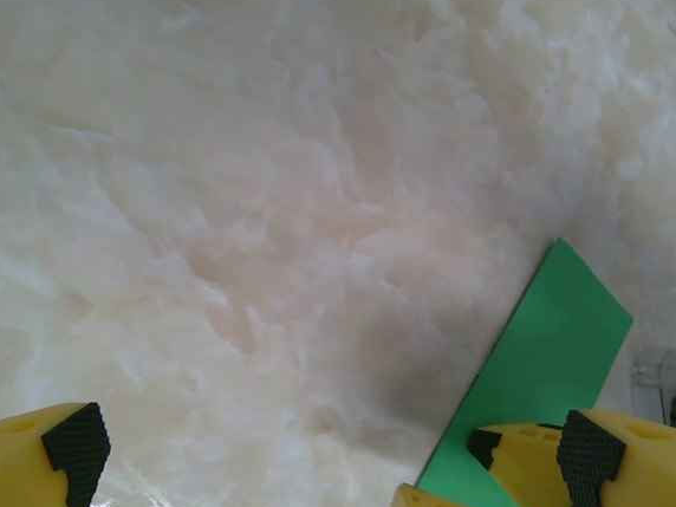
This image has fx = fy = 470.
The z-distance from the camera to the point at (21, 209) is 172 millimetres.
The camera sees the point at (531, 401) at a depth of 277 millimetres.
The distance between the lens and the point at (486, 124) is 261 millimetres.
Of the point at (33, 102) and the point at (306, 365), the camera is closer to the point at (33, 102).
